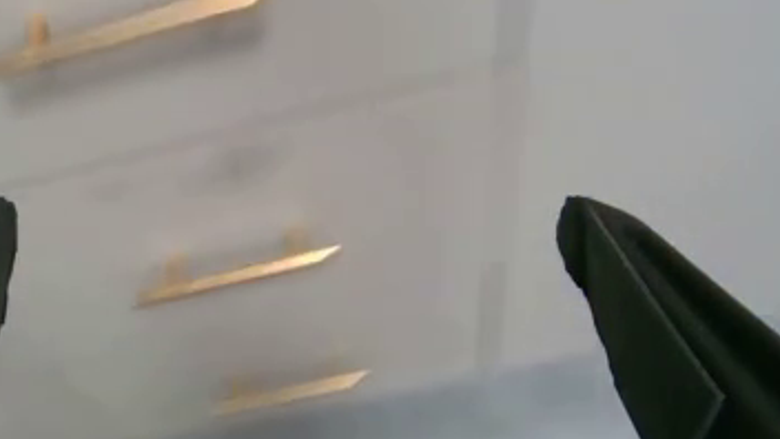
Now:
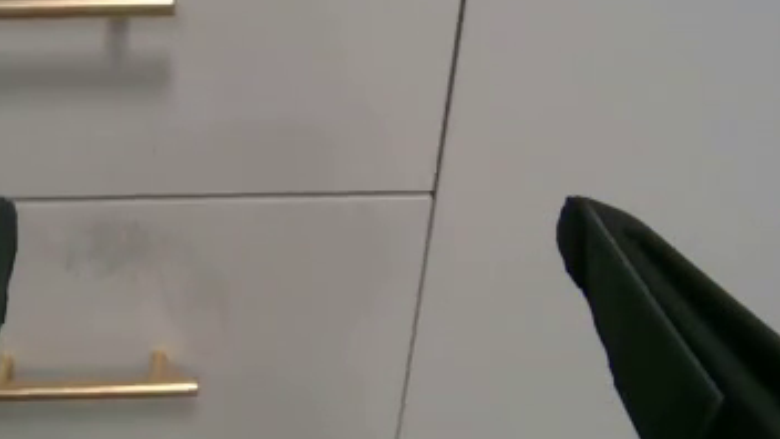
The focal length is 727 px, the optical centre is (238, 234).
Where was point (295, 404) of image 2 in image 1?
[400, 239]
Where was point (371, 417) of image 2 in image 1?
[463, 235]
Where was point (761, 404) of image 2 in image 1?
on the gripper
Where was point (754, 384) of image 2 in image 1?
on the gripper
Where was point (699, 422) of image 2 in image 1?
on the gripper
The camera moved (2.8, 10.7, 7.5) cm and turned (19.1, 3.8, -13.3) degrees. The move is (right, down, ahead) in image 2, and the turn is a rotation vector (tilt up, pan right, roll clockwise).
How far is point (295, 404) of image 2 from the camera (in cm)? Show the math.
Match in image 1: (400, 239)
Lens distortion: small
Corrected for the turn = (400, 239) rotated by (-19.1, -3.8, 13.3) degrees = (324, 522)
Disparity in y = 522 - 404 = 118 px
Pixels from centre = 522 - 234 = 288 px
Depth = (focal length · move down - pixels from centre · move ahead) / disparity = (727 · 10.7 - 288 · 7.5) / 118 = (7778.9 - 2160) / 118 = 5618.9 / 118 = 47.6 cm
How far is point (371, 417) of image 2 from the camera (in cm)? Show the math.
Match in image 1: (463, 235)
Lens distortion: small
Corrected for the turn = (463, 235) rotated by (-19.1, -3.8, 13.3) degrees = (389, 533)
Disparity in y = 533 - 417 = 116 px
Pixels from centre = 533 - 234 = 299 px
Depth = (focal length · move down - pixels from centre · move ahead) / disparity = (727 · 10.7 - 299 · 7.5) / 116 = (7778.9 - 2242.5) / 116 = 5536.4 / 116 = 47.7 cm
